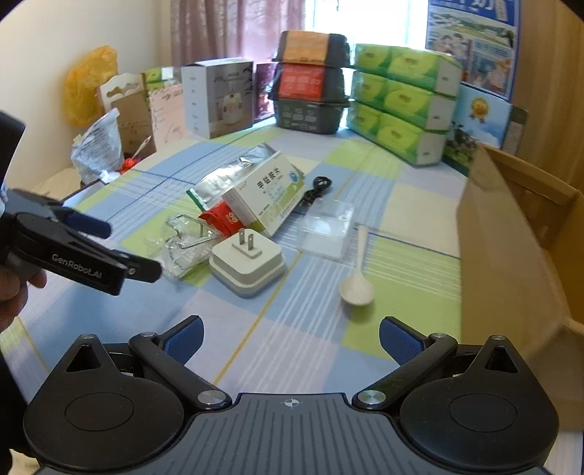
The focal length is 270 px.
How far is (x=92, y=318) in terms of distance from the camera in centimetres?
22.0

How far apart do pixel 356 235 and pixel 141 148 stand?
44.54 inches

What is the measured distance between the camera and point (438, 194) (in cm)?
43.8

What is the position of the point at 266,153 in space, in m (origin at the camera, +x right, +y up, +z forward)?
(-0.036, 0.149, 0.393)

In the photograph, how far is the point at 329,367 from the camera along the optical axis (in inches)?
8.13

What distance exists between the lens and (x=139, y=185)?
16.89 inches

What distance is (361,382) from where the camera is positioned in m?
0.20

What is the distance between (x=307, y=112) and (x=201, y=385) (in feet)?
2.13

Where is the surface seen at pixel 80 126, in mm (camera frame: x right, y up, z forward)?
(-1212, 723, 1103)

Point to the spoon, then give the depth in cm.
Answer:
(358, 278), 27.7 cm

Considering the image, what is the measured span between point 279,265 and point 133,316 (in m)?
0.16

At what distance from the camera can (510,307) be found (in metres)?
0.14

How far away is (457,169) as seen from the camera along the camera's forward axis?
1.739 feet

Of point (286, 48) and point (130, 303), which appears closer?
point (130, 303)

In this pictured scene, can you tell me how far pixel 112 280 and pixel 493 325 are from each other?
0.28 meters

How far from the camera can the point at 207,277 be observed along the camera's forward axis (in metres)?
0.28

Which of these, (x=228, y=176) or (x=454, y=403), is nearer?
(x=454, y=403)

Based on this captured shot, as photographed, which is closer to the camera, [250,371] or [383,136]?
[250,371]
